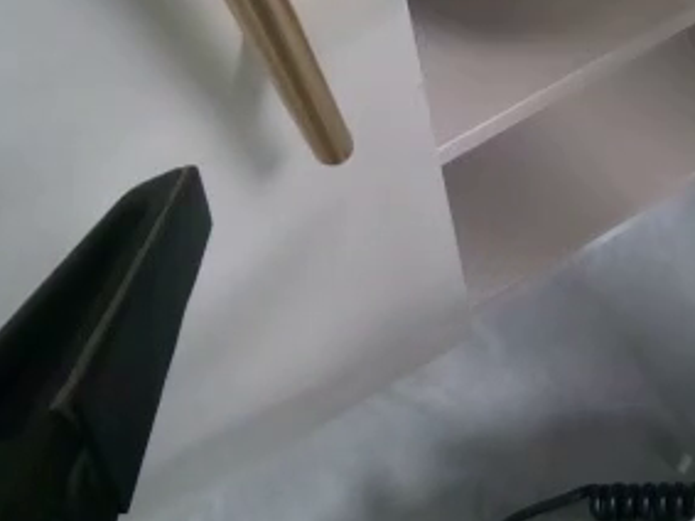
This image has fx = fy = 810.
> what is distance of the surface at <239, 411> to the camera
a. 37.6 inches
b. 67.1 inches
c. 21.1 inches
c.
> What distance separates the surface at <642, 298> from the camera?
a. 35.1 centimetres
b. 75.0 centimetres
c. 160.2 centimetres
b.
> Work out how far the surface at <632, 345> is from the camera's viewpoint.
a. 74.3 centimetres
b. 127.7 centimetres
a.
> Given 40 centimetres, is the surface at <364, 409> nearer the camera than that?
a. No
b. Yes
a.
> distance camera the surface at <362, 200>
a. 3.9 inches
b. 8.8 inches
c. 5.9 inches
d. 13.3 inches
d.
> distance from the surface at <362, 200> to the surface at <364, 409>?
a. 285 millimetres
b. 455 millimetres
b.
